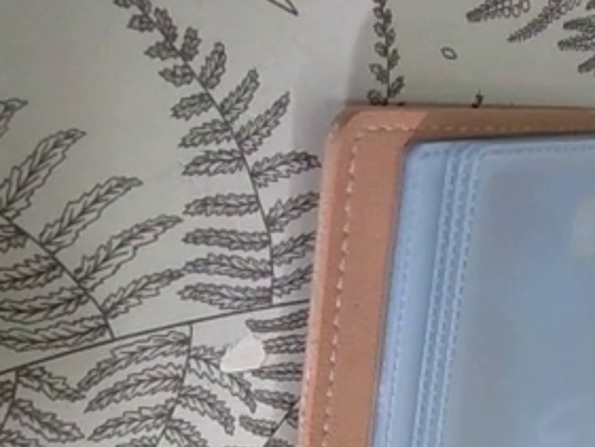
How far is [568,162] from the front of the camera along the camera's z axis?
0.13 m

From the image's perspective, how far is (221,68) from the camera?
11.2 centimetres

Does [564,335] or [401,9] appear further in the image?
[564,335]

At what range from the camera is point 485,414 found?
14.0 centimetres

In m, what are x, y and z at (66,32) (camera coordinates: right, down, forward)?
(-0.028, -0.023, 0.100)

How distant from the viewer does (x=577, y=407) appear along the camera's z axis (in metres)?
0.15

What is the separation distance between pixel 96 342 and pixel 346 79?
5.2 cm

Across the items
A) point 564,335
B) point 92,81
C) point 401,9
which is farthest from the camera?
point 564,335

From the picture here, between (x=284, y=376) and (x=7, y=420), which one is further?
(x=284, y=376)

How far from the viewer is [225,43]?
0.11 metres

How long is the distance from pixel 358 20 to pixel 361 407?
2.34 inches

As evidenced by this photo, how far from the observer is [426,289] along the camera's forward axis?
12.8cm

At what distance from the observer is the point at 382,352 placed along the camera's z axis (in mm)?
129

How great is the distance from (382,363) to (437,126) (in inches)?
1.49

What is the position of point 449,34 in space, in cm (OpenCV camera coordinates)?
(2.4, -3.0, 13.1)

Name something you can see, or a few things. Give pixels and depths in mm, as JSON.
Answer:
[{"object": "holder", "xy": [593, 327], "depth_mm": 151}]

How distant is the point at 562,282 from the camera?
0.14 metres

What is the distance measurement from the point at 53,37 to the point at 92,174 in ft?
0.06
